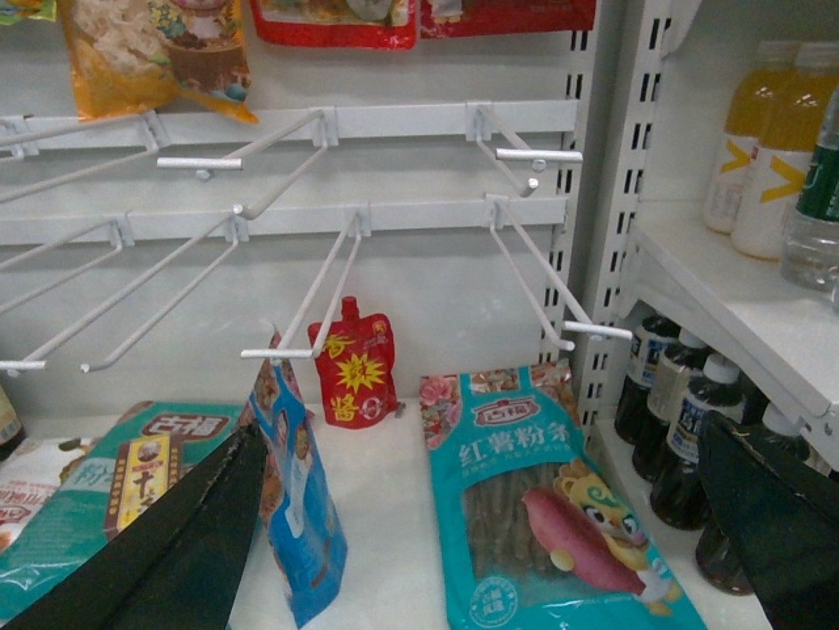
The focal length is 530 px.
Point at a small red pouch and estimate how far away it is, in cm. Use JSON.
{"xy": [354, 364], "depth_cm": 63.3}
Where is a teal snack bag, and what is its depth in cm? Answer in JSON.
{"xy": [159, 440], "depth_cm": 54.0}
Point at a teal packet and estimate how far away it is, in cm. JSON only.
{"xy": [546, 550], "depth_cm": 45.8}
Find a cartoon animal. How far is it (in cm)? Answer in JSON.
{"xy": [578, 482], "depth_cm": 52.5}
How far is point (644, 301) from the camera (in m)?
0.589
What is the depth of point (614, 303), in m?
0.676
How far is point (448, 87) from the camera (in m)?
0.524
